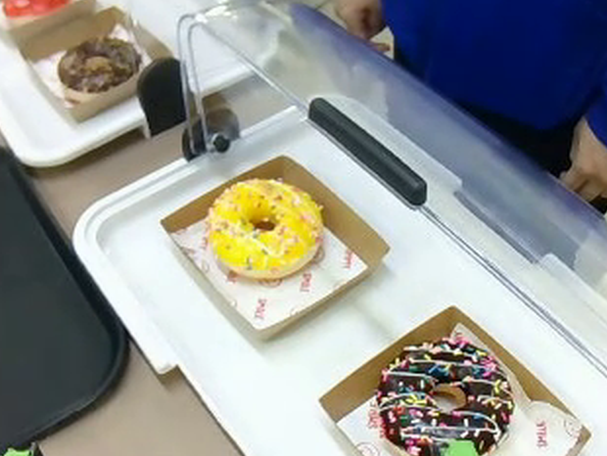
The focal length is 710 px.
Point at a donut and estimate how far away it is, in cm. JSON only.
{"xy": [451, 370], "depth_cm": 46.3}
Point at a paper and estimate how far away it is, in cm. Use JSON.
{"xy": [265, 302], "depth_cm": 54.6}
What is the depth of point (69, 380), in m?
0.516
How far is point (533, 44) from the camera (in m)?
0.647
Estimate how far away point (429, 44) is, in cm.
75.7
